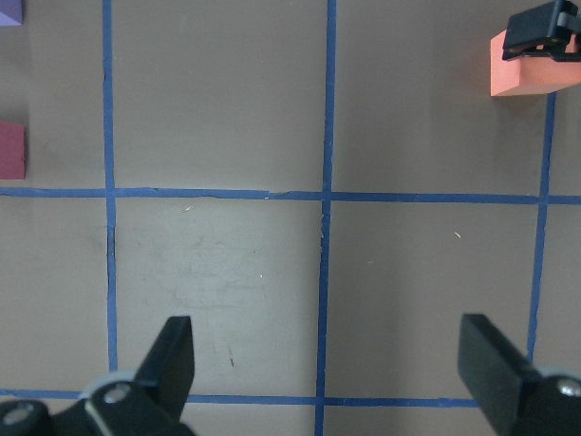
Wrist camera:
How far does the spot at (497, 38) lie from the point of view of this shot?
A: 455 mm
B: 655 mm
A
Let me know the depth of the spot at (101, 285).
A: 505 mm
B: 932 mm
A
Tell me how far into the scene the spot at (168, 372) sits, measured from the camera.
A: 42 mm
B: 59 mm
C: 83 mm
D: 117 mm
D
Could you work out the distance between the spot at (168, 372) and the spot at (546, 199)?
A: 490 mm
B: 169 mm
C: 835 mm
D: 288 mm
A
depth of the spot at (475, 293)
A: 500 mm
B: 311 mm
A
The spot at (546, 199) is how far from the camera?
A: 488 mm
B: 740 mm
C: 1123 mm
A
